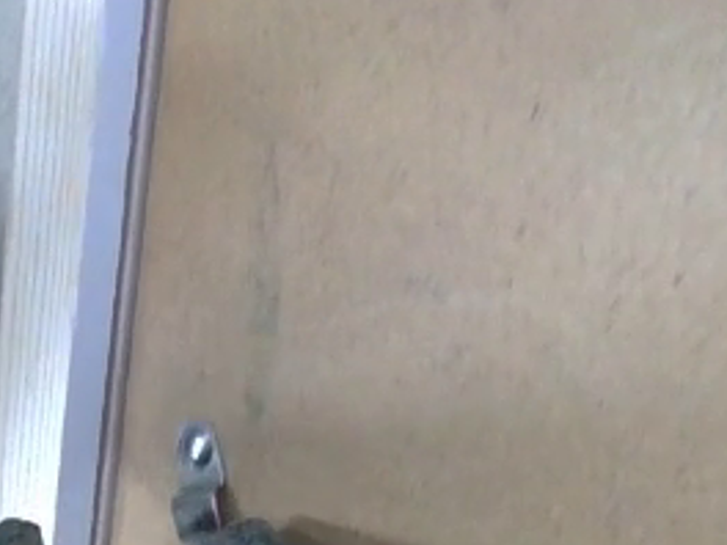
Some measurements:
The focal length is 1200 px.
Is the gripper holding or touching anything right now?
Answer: I can't see the gripper clearly enough to say it's holding or touching anything.
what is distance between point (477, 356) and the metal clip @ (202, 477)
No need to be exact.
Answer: I'd say 0.04 m.
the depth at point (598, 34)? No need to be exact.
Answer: Its depth is about 0.12 m.
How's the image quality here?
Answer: Soft and a bit blurry, but evenly lit.
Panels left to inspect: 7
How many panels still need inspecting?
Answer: There are 7 panels left to inspect.
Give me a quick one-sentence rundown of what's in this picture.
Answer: A close-up of a plain tan board-like surface with scuffs and flecks, a small shiny metal tab near the bottom left, and a pale ridged strip along the left edge.
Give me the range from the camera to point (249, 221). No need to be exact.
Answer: 0.15 m or so.
